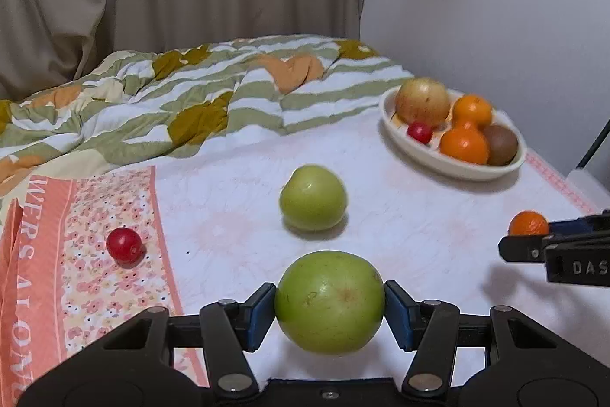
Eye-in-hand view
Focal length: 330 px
Any idea how wide the green fruit seen at (329, 297) is? In centimetres, please. Answer in a sentence. Answer: That'd be about 4.5 centimeters.
Estimate the distance between the camera and the green fruit seen at (329, 297). In centimetres, please. Answer in a sentence. Answer: I'd estimate 12.2 centimeters.
I want to know how far the small red fruit seen at (124, 245) is from the camera. In centimetres, please. Answer in a sentence. Answer: I'd say 22.1 centimeters.
